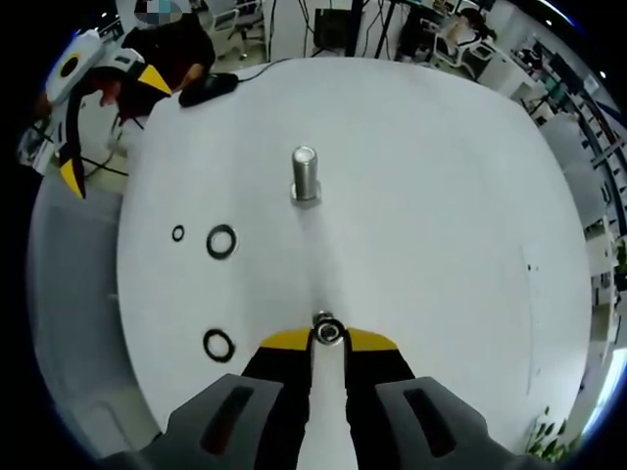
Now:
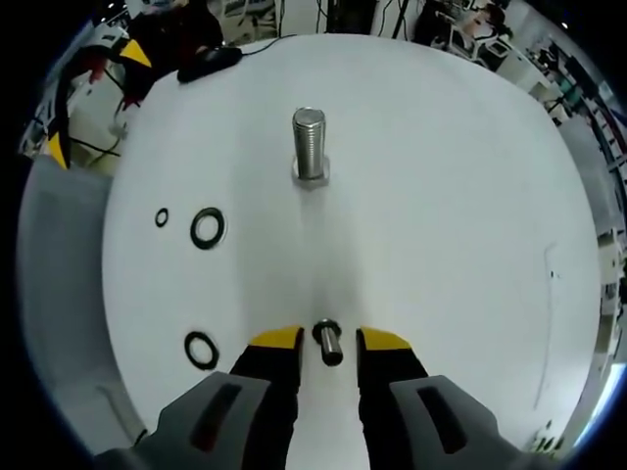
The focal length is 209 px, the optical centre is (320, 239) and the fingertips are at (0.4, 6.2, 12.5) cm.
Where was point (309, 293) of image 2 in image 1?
[307, 298]
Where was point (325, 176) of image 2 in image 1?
[318, 197]
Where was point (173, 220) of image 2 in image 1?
[189, 235]
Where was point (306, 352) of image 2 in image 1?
[316, 352]
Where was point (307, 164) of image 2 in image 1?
[303, 189]
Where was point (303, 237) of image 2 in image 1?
[301, 248]
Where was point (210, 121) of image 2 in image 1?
[214, 147]
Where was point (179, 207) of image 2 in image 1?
[194, 224]
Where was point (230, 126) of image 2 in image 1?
[233, 152]
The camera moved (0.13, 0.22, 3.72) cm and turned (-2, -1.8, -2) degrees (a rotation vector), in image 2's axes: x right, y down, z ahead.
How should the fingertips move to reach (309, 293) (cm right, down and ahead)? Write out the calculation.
In image 1: (307, 298)
Lens distortion: small
Corrected for the turn = (307, 298) rotated by (2, 1.8, 2) degrees = (312, 290)
Shift in x = 312 − 309 = 3 px, too small to triangulate
Depth ≈ 14.5 cm
Right of the camera ≈ -0.8 cm
Down from the camera ≈ 3.9 cm
Offset = (right, down, depth) − fingertips = (-0.8, 3.9, 14.5) − (0.4, 6.2, 12.5) = (-1.2, -2.3, 2.0) cm
Between the fingers? no
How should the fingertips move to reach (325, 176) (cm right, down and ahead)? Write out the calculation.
In image 1: (318, 197)
Lens distortion: too large to triangulate
Depth ≈ 15.3 cm
Right of the camera = (x − centre x) × depth ÷ focal length = (325 − 320) × 15.3 ÷ 209 = 0.4 cm
Down from the camera = (y − centre y) × depth ÷ focal length = (176 − 239) × 15.3 ÷ 209 = -4.6 cm
Offset = (right, down, depth) − fingertips = (0.4, -4.6, 15.3) − (0.4, 6.2, 12.5) = (0.0, -10.8, 2.8) cm
Between the fingers? no
